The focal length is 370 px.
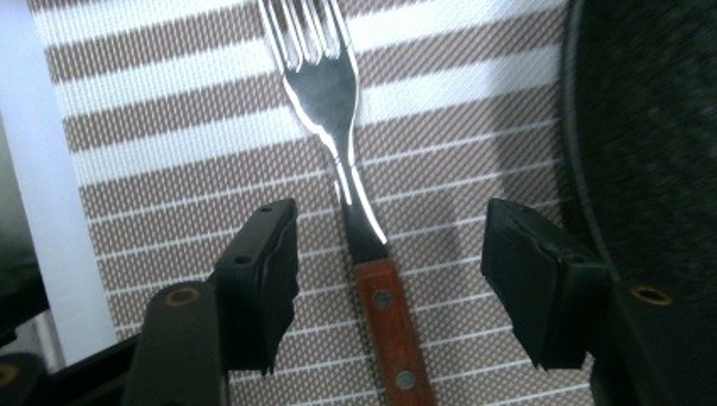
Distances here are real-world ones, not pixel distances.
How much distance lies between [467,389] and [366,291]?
0.055m

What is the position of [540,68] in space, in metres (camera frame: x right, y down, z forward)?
(0.058, -0.043, 0.117)

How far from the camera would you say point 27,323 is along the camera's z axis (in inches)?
5.20

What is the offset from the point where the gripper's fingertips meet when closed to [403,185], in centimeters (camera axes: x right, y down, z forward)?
(0.6, -1.2, 0.9)

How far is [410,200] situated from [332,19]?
0.063 meters

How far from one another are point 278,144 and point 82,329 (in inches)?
3.87

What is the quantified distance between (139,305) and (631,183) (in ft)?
0.534

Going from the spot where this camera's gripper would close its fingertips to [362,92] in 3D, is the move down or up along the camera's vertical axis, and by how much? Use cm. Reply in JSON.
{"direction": "up", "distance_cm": 4.2}

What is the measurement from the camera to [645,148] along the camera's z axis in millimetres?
104

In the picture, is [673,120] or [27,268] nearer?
[673,120]

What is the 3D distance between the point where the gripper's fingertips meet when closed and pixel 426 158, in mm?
27

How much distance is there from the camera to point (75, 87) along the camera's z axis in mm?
122

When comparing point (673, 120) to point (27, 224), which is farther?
point (27, 224)

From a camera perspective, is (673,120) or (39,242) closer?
(673,120)

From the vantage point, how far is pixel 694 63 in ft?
0.342

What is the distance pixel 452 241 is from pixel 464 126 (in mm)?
38

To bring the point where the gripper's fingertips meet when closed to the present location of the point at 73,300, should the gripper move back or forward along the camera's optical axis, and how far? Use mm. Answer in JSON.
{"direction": "forward", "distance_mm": 18}

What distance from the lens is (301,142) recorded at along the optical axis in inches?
4.80

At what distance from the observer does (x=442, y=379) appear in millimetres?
129

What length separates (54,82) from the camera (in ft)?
0.400

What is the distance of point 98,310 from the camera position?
0.131 metres

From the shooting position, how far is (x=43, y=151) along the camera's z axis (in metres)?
0.125

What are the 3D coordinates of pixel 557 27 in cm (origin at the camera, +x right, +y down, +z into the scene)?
(6.3, -5.5, 11.6)

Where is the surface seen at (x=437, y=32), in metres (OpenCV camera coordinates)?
(0.025, -0.054, 0.117)

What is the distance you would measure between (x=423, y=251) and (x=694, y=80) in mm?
92
